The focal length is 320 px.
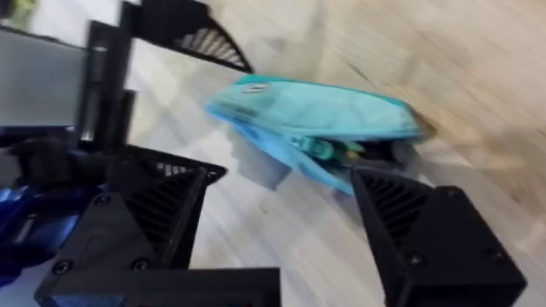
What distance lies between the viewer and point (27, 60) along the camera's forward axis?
0.19m

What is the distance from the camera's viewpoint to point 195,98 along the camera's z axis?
1.558 feet

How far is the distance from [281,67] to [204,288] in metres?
0.34

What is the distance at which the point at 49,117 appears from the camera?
0.22 meters

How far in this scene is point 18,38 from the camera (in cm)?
18.7

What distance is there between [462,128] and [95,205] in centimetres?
30.7

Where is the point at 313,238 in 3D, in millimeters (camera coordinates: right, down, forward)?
(49, 103, 386)

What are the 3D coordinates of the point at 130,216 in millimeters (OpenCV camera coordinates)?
(-59, 26, 131)

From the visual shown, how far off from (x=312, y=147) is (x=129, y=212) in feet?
0.60

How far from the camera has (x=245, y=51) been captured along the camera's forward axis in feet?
1.39

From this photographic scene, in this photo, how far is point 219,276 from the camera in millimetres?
99

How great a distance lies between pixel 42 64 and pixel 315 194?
0.29m

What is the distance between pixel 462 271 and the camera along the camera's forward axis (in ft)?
0.34

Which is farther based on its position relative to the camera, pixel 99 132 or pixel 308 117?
pixel 308 117

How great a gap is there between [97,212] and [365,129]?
0.20 m

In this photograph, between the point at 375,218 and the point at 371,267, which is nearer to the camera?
the point at 375,218

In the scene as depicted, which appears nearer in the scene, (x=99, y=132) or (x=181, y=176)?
(x=181, y=176)

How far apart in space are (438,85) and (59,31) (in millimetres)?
728

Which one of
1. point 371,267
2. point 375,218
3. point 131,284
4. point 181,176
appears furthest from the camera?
point 371,267

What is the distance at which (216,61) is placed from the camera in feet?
0.91

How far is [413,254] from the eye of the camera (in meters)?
0.11

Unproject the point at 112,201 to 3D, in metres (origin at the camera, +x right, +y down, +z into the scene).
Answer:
(-0.071, 0.021, 0.141)

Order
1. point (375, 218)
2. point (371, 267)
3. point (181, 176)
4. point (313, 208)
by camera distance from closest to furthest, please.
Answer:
point (375, 218) → point (181, 176) → point (371, 267) → point (313, 208)
